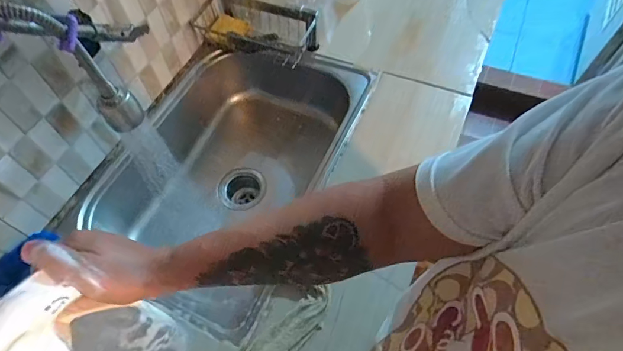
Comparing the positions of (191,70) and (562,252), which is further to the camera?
(191,70)

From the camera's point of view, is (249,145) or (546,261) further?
(249,145)

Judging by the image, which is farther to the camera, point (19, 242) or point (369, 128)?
point (369, 128)

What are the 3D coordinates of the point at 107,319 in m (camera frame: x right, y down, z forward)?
(-0.216, 0.153, 0.397)

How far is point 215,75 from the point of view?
885 mm

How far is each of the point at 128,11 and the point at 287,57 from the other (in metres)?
0.30

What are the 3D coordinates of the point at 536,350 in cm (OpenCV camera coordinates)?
(13.4, 10.4, 23.8)

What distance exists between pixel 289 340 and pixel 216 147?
579mm

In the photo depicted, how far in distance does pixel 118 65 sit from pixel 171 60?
0.14m

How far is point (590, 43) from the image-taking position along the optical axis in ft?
5.37

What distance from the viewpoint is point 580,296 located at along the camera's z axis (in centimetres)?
22.1

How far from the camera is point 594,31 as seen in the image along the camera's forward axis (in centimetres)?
164.0

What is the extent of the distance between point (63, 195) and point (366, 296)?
0.53 meters

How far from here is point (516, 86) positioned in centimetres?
135.5

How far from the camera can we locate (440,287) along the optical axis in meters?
0.39

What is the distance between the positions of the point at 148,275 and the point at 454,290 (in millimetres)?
285

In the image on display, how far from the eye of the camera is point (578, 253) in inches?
8.97

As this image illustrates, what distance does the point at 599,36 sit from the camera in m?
1.63

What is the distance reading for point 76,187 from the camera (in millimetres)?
659

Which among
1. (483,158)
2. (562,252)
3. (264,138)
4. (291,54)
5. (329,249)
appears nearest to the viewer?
(562,252)

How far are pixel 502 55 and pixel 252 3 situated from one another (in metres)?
1.37

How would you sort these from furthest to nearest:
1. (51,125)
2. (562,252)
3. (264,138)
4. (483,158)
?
1. (264,138)
2. (51,125)
3. (483,158)
4. (562,252)

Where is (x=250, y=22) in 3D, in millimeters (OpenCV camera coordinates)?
(-143, -354, 898)
